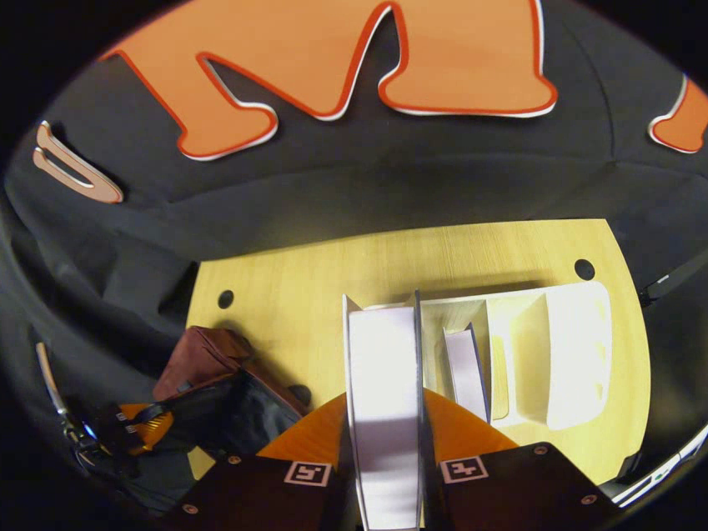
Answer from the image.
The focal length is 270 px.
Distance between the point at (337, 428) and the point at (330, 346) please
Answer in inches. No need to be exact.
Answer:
~17 in
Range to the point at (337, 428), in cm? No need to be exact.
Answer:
It's 9 cm away.
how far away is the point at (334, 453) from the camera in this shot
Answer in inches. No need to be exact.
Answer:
Around 3 in.
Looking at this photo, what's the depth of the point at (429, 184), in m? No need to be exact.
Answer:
Looks like 0.32 m.
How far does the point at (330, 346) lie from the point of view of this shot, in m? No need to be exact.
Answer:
0.50 m.
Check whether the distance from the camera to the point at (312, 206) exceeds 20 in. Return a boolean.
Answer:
False
